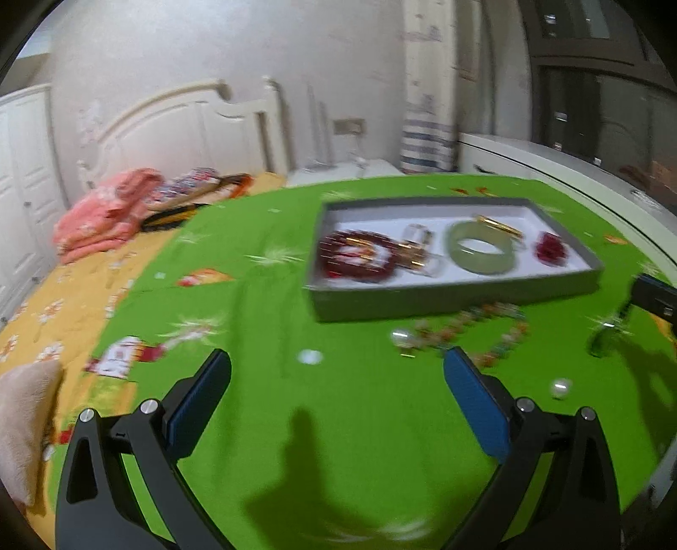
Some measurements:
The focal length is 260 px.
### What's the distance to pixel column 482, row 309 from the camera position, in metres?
Approx. 0.180 metres.

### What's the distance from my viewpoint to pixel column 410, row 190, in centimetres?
Approx. 41.9 centimetres.

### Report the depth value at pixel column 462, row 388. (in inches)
Approx. 3.5 inches.

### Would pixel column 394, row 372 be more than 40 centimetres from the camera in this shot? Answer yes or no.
No.

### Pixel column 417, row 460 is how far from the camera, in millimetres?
Approx. 109 millimetres.

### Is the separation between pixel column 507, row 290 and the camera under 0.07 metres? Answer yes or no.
No.

